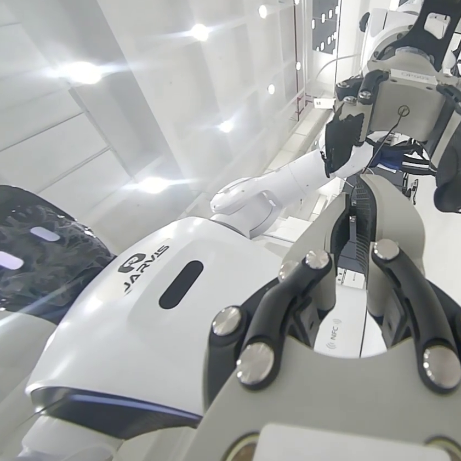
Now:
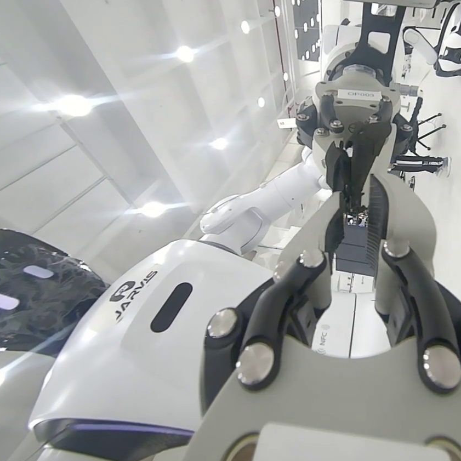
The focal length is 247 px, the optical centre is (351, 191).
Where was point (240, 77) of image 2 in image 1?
[253, 61]
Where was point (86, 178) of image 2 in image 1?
[90, 148]
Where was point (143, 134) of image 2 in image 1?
[151, 108]
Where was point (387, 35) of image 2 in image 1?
[446, 19]
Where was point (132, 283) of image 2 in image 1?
[143, 256]
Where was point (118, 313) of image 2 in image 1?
[127, 285]
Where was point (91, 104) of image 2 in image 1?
[101, 72]
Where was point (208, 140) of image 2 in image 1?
[215, 122]
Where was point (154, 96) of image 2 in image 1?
[166, 72]
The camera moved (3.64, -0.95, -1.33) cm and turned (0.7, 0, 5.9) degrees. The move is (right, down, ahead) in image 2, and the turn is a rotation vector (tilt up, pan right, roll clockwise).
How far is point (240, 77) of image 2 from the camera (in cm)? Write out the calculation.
Match in image 1: (253, 61)
Lens distortion: small
Without the rotation = (253, 61) rotated by (-0.7, 0, -5.9) degrees = (241, 75)
Parallax in y = 75 − 77 = -2 px, too small to triangulate
Depth by eye ≈ 575.9 cm
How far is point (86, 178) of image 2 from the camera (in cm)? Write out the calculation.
Match in image 1: (90, 148)
Lens distortion: small
Without the rotation = (90, 148) rotated by (-0.7, 0, -5.9) degrees = (87, 178)
Parallax in x = 87 − 86 = 1 px, too small to triangulate
Depth by eye ≈ 374.2 cm
